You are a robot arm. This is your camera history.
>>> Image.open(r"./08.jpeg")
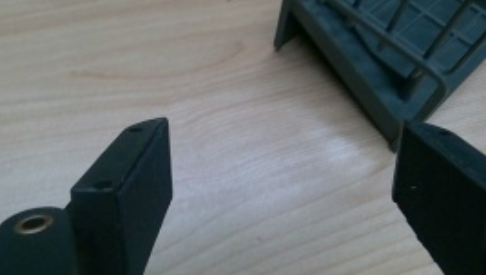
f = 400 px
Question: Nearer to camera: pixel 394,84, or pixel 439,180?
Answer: Pixel 439,180, by the look of it.

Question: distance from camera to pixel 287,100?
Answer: That's 22.3 cm.

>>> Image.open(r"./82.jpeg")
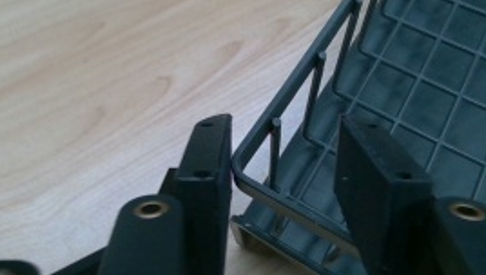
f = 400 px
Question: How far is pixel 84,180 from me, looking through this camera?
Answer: About 21.1 cm.

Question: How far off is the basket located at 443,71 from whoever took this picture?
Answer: The basket located at 443,71 sits about 22.6 cm away.

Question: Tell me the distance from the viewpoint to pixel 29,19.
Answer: 26.2 cm or so.

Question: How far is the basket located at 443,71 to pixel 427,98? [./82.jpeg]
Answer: The distance is about 2.2 cm.

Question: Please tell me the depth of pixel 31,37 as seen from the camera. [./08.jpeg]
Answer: About 22.7 cm from the camera.

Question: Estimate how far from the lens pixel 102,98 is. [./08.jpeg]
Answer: Pixel 102,98 sits about 21.2 cm away.

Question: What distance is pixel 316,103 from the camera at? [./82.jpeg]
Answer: Close to 21.8 cm.

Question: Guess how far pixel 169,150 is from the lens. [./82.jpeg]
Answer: Around 21.7 cm.

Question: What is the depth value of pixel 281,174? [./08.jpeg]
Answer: Roughly 20.2 cm from the viewpoint.

